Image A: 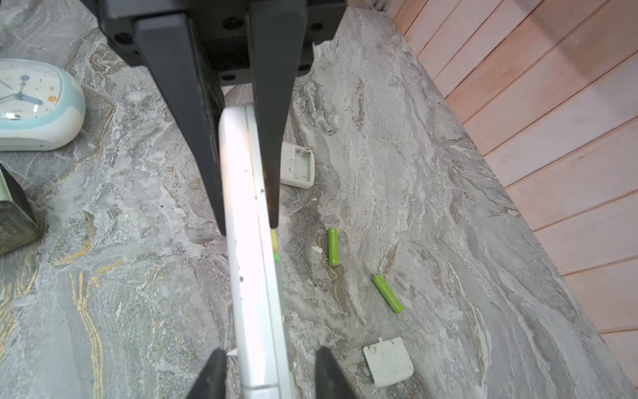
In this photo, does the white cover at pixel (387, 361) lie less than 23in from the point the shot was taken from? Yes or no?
yes

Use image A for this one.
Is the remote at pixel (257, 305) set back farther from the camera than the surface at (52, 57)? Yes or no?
no

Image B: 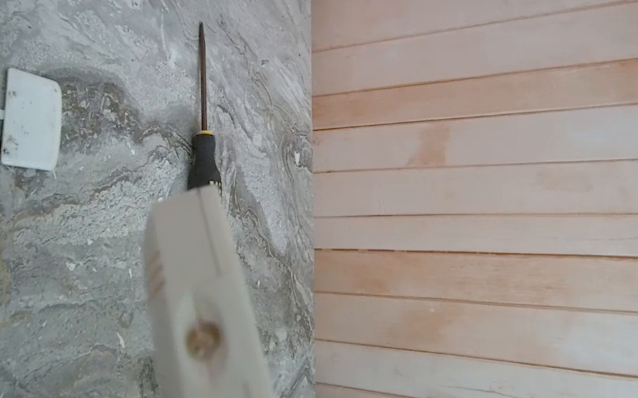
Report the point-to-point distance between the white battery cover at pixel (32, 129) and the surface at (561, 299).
26.4in

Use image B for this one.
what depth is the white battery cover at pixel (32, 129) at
8.9in

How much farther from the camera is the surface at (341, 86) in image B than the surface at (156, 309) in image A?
20.9in

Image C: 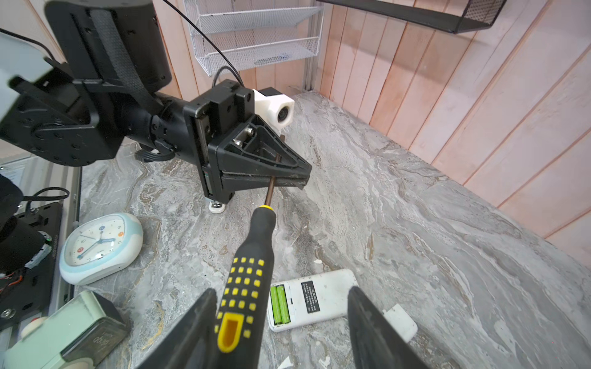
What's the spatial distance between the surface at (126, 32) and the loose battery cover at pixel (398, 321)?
16.1in

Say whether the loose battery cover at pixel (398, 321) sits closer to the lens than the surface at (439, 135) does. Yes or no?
yes

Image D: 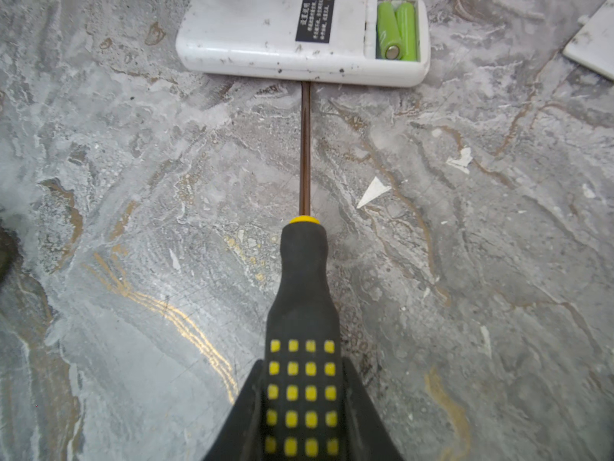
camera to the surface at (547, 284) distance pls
4.9in

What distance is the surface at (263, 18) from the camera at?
5.4in

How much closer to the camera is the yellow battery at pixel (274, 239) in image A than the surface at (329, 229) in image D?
1.5in

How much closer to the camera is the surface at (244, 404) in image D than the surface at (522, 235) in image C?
12.1in

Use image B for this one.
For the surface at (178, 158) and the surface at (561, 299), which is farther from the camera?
the surface at (561, 299)

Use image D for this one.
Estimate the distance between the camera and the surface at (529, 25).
5.8in

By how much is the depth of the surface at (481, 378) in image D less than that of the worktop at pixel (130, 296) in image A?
4.1in

